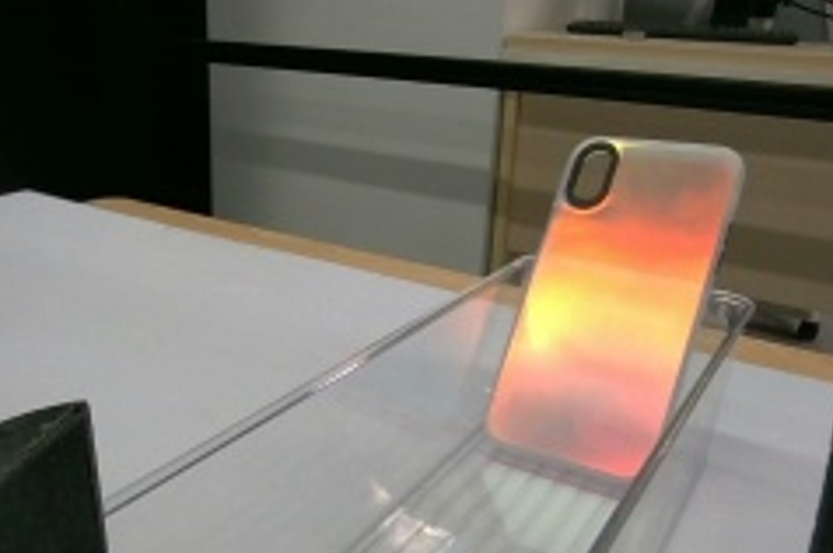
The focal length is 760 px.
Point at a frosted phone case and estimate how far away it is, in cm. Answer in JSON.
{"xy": [649, 194], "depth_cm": 32.1}
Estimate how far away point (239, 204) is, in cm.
197.0
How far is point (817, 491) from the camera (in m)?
0.31
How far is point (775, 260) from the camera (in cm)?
136.2
